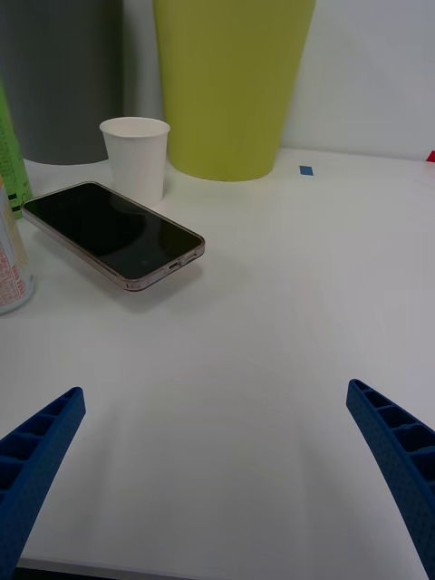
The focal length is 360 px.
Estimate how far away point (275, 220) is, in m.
0.403
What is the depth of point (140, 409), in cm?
20.8
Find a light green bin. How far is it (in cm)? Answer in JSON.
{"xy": [231, 82], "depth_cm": 40.0}
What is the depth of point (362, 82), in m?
0.547
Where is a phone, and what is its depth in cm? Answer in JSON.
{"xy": [116, 231], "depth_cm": 28.8}
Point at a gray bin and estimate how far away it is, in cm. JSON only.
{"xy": [63, 82], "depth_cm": 42.9}
